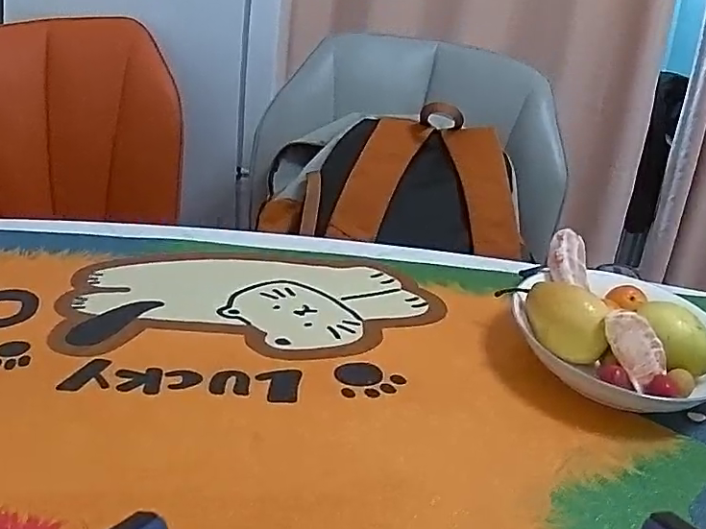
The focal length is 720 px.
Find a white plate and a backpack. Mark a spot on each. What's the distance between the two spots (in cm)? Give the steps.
White plate: at (623, 398), depth ~ 51.9 cm
Backpack: at (394, 178), depth ~ 96.8 cm
Offset across the image ~ 32.6 cm
Depth offset = 96.8 - 51.9 = 44.9 cm
Total distance = sqrt(offset across the image**2 + depth offset**2) = sqrt(32.6**2 + 44.9**2) = 55.5 cm
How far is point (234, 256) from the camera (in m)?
0.690
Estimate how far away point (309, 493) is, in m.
0.434
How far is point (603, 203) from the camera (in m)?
1.875
